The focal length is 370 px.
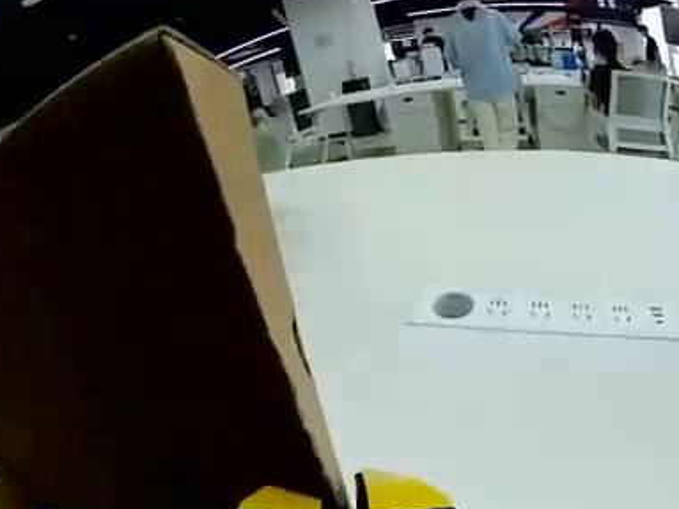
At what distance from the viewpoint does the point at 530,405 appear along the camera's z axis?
0.229 meters

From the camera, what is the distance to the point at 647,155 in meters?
1.680

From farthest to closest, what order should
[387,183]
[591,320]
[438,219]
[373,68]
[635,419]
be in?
1. [373,68]
2. [387,183]
3. [438,219]
4. [591,320]
5. [635,419]

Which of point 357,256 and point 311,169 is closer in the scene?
point 357,256

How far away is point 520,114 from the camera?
239.9 cm

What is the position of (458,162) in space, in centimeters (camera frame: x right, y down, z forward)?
(24.9, -20.2, 75.4)

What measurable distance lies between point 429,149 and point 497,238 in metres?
2.675

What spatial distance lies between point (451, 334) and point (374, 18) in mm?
5718

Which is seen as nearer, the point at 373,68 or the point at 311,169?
the point at 311,169

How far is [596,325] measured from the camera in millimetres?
274

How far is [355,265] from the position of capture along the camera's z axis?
0.470 m

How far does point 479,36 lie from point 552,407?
2.435 m

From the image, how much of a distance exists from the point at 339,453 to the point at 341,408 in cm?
4.2

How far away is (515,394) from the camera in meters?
0.242

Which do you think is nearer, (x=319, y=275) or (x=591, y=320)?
(x=591, y=320)

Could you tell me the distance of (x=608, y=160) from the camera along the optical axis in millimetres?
620

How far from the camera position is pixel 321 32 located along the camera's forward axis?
4.789m

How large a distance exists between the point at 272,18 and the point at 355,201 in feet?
18.964

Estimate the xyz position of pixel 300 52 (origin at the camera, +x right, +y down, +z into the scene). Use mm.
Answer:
(-579, -3065, 5020)

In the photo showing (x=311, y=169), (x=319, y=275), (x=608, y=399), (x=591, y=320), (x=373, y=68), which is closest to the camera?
(x=608, y=399)

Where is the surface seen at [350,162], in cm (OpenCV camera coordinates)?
(2.6, -23.7, 93.7)

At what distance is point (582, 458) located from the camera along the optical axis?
0.583ft

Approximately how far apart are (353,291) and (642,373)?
12.11 inches
